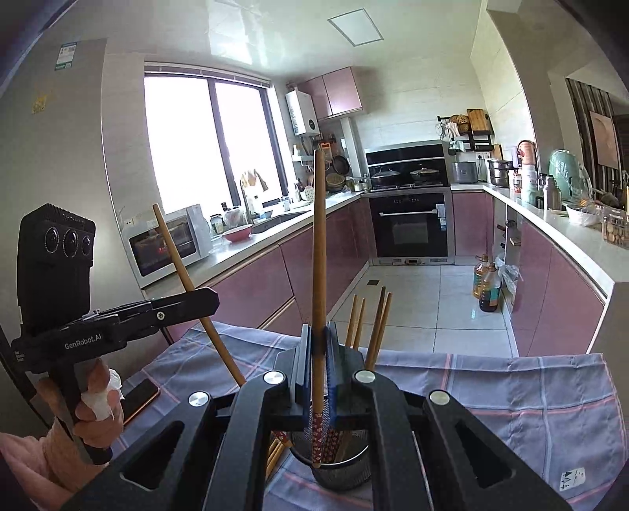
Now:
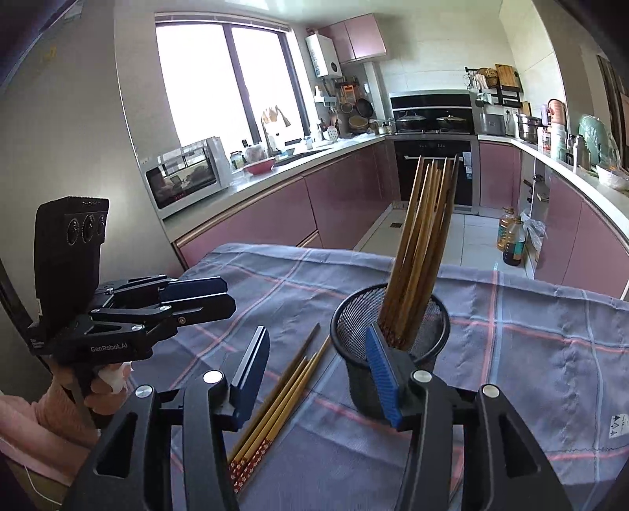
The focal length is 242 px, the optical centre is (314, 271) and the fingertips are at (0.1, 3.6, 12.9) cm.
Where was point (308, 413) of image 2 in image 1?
[277, 484]
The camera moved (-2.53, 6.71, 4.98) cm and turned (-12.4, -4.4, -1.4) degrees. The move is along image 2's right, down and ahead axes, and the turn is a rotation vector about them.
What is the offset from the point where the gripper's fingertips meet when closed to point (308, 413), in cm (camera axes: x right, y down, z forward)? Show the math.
Match in image 1: (277, 484)
Lens distortion: too large to triangulate
Depth ~ 21.0 cm
Right of the camera ~ -0.7 cm
Down from the camera ~ 14.0 cm
Offset = (right, down, depth) - fingertips = (-0.7, 14.0, 21.0) - (0.1, 3.6, 12.9) = (-0.8, 10.4, 8.1) cm
Between the fingers? no
